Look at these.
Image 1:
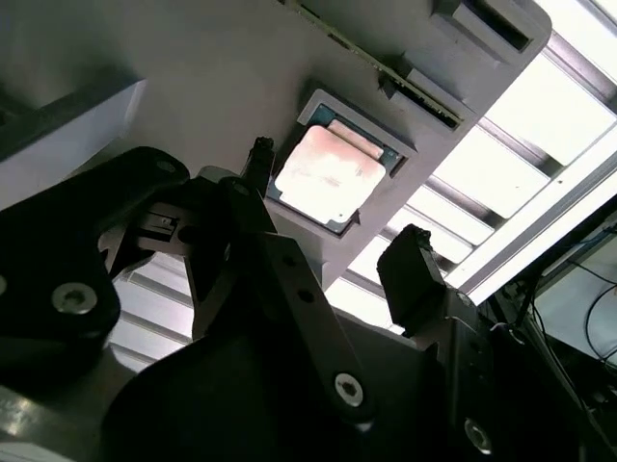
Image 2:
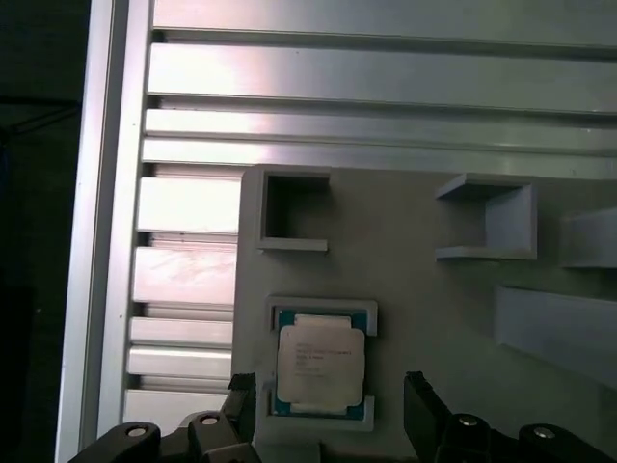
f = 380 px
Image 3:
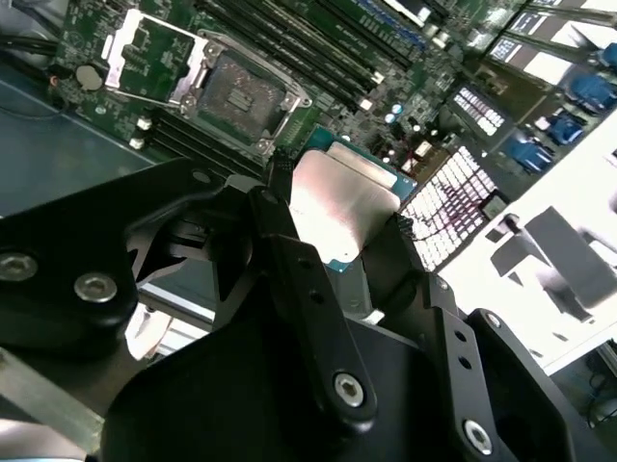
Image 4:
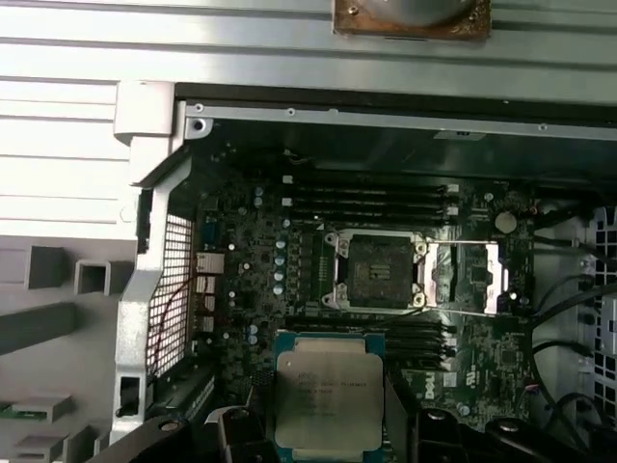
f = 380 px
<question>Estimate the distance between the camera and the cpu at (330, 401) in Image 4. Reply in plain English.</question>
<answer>It's about 15.1cm away.</answer>
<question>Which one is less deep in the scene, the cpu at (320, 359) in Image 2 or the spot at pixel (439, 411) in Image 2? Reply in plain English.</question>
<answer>The spot at pixel (439, 411) in Image 2 is closer to the camera.</answer>
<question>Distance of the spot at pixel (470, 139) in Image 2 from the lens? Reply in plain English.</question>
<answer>Roughly 22.0cm.</answer>
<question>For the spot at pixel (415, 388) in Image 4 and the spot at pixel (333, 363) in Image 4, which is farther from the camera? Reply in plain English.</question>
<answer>The spot at pixel (415, 388) in Image 4 is further away.</answer>
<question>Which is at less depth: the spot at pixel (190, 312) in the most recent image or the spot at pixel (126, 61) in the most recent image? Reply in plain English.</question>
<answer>the spot at pixel (190, 312) in the most recent image</answer>
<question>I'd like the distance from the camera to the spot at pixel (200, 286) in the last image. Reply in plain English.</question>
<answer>About 32.1cm from the camera.</answer>
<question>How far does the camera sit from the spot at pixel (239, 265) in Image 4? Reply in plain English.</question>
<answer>Approximately 34.7cm.</answer>
